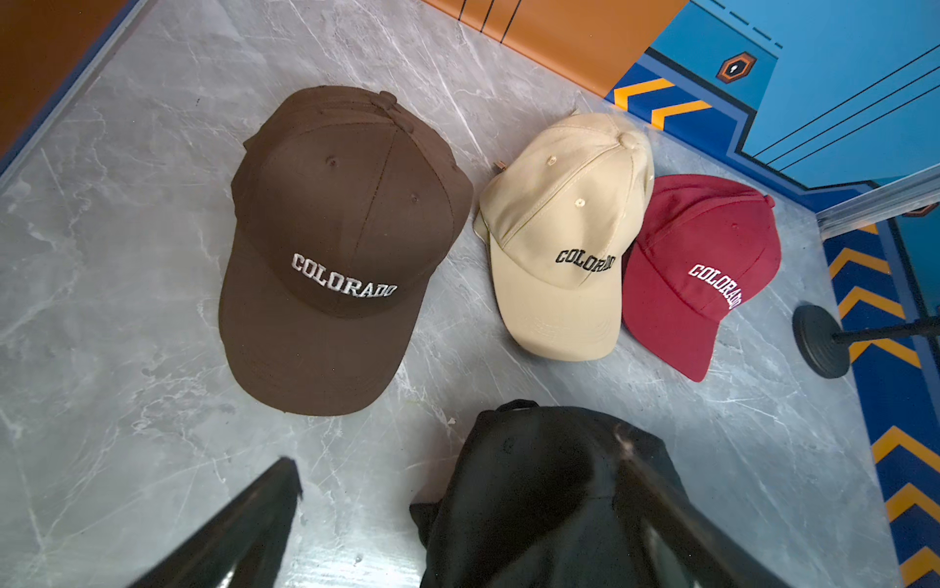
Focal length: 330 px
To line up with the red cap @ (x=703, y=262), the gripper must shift right.
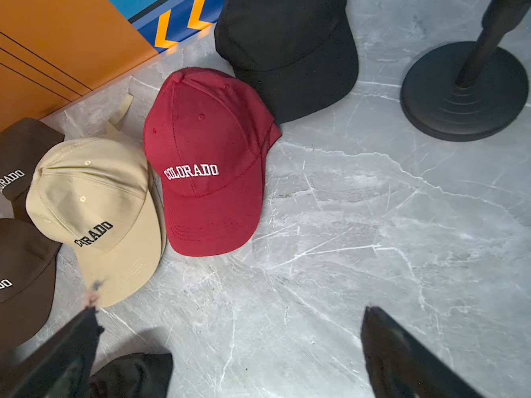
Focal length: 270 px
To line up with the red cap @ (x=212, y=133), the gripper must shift left.
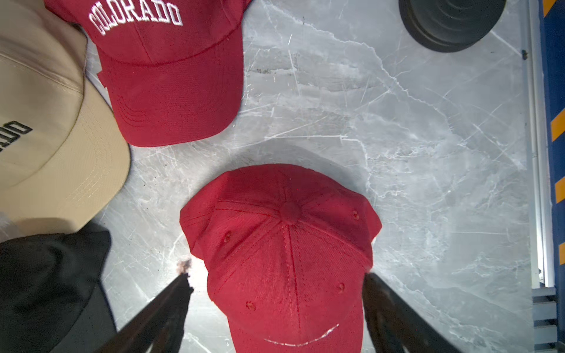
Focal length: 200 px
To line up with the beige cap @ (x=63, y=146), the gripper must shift left.
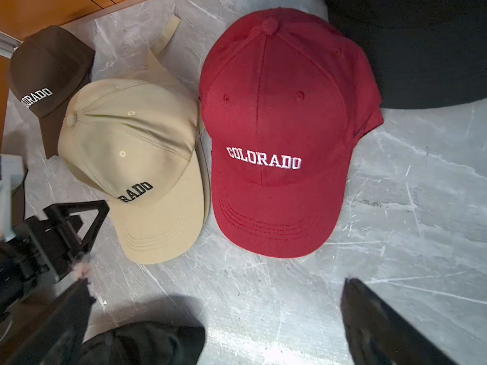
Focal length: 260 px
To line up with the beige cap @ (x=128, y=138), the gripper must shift left.
